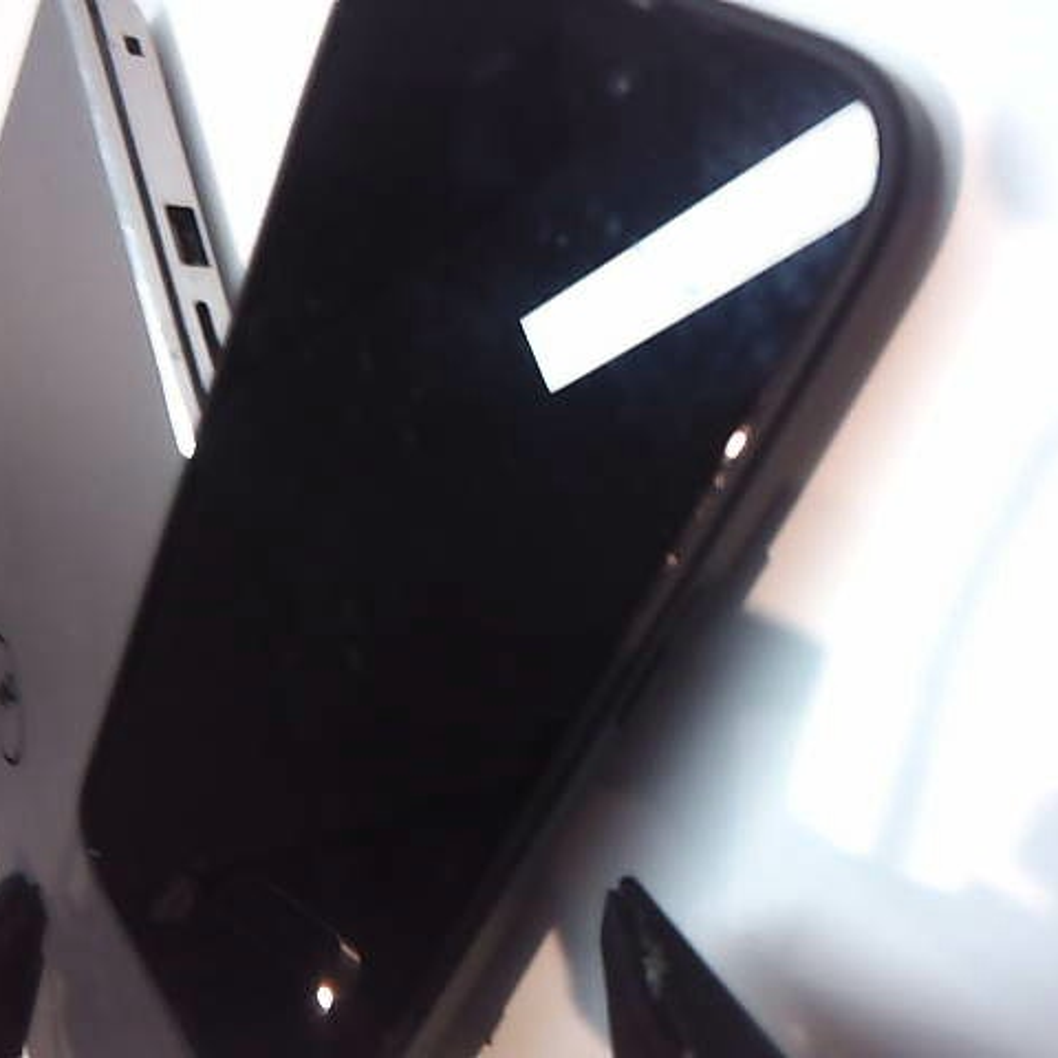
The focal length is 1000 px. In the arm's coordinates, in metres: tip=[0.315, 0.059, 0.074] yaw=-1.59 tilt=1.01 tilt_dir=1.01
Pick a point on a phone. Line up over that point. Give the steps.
Phone: at (589, 258)
Going straight down, the gripper lands at: (540, 850)
Gap right in the image ~ 0.004 m
Gap up in the image ~ 0.064 m
Image right, in the arm's axes = (cos(yaw), sin(yaw)) = (cos(-1.59), sin(-1.59)) = (-0.019, -1.000)
Image up, in the arm's axes = (-sin(yaw), cos(yaw)) = (1.000, -0.019)
Move = gap right * image right + gap up * image up = 0.004 * (-0.019, -1.000) + 0.064 * (1.000, -0.019) = (0.064, -0.005) m
New position = tip + move = (0.315, 0.059) + (0.064, -0.005) = (0.379, 0.054) m
Length of the move = sqrt(0.064**2 + (-0.005)**2) = 0.064 m
Lined up before moving (within 0.02 m)? 0.064 >= 0.02, so no
